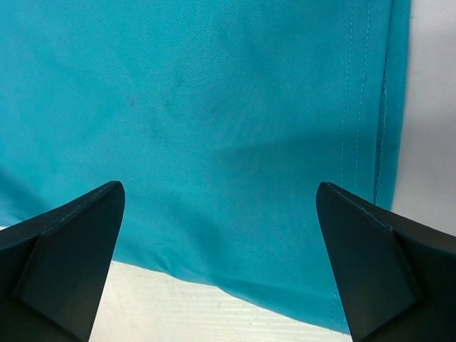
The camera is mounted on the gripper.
The remaining forward travel before the fingers are even with the teal cloth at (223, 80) is 66 mm.
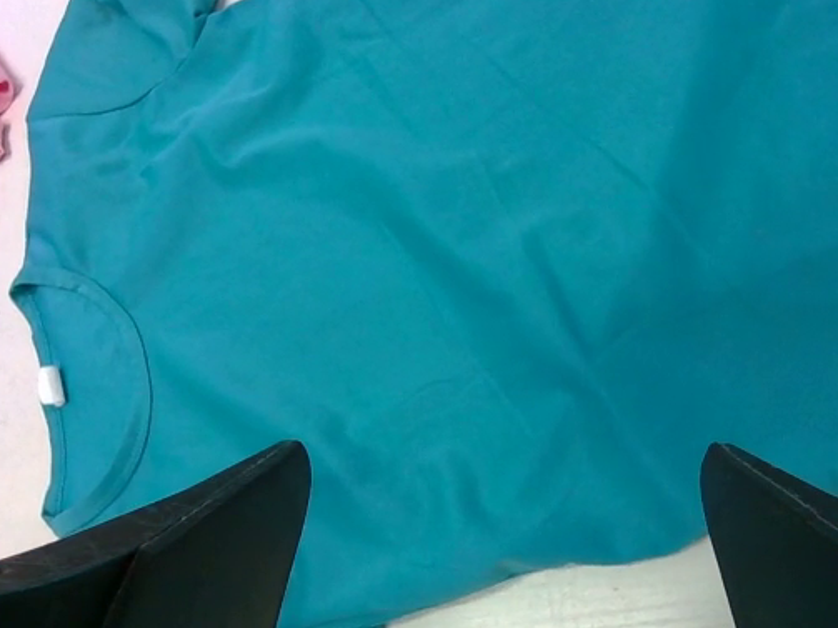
The remaining forward travel before the fingers are even with the small white label is 187 mm.
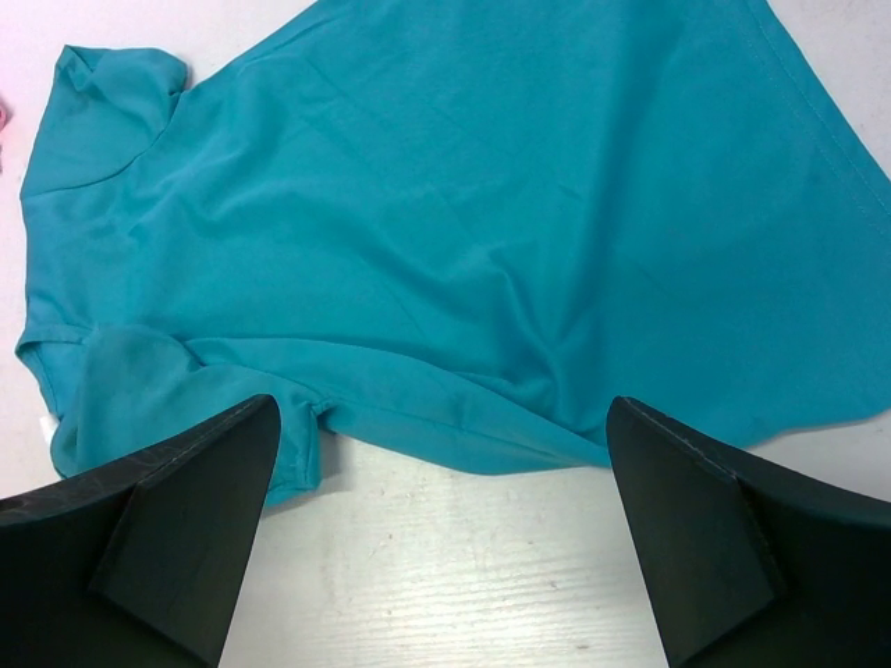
The remaining forward travel before the fingers are even with the teal cloth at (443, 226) is 195 mm.
